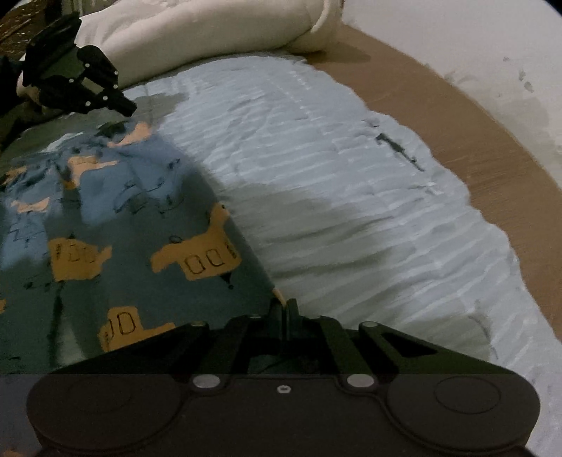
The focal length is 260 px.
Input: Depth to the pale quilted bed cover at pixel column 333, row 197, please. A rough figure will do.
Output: 240 mm
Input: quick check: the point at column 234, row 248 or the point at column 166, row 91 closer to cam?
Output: the point at column 234, row 248
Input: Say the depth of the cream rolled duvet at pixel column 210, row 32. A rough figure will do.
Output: 422 mm
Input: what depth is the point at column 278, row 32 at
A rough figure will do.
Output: 521 mm
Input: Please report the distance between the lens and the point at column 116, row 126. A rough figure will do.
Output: 300 mm
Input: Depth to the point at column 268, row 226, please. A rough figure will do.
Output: 217 mm
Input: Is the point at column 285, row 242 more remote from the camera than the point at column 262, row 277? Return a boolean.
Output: true
